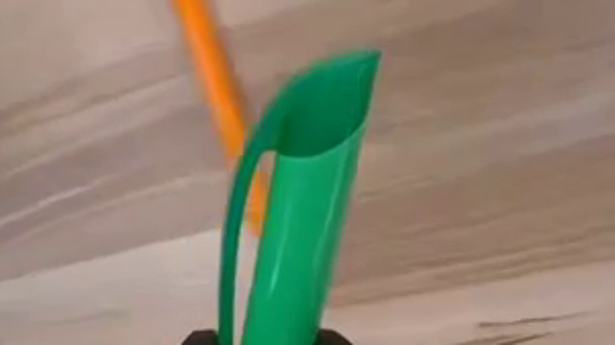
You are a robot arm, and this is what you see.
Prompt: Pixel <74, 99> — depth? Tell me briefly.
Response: Along the camera's viewing axis, pixel <74, 99> is 191 mm out.

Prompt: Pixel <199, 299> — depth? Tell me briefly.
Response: Along the camera's viewing axis, pixel <199, 299> is 204 mm out.

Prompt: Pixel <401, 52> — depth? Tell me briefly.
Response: Along the camera's viewing axis, pixel <401, 52> is 174 mm out.

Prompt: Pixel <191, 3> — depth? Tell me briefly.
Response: Along the camera's viewing axis, pixel <191, 3> is 175 mm out.

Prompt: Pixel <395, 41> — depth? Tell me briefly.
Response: Along the camera's viewing axis, pixel <395, 41> is 174 mm out.

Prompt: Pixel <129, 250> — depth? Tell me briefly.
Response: Along the camera's viewing axis, pixel <129, 250> is 203 mm out.

